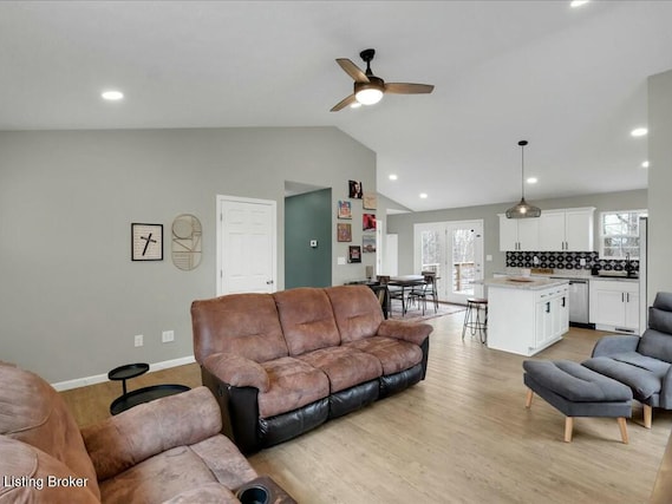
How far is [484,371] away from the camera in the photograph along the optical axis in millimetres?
3978

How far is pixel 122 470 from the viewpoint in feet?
4.87

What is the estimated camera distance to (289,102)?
394cm

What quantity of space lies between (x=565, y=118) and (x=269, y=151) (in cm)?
394

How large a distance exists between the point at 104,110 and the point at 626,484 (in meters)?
4.75

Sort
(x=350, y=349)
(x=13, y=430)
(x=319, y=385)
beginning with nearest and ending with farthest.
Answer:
(x=13, y=430), (x=319, y=385), (x=350, y=349)

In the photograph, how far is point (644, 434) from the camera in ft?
8.54

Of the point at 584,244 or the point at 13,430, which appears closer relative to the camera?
the point at 13,430

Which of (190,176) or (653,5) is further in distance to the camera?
(190,176)

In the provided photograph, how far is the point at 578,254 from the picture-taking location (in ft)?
23.1

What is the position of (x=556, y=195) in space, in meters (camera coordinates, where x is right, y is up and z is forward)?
(4.47, 1.15, 7.14)

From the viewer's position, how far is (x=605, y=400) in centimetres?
244

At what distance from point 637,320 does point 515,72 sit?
4529 mm

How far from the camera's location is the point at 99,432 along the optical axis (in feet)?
5.02

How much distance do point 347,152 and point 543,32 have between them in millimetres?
3213

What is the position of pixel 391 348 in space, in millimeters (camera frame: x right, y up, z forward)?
(513, -900, 3250)

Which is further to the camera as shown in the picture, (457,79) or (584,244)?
(584,244)

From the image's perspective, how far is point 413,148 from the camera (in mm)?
5974

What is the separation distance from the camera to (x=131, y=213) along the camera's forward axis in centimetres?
386

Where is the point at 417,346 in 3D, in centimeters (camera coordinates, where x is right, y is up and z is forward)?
(79, -92, 341)

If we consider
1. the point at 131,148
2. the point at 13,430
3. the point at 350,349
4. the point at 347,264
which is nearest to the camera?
the point at 13,430

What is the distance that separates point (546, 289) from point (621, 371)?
2.07 meters

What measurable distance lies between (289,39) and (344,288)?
7.74 feet
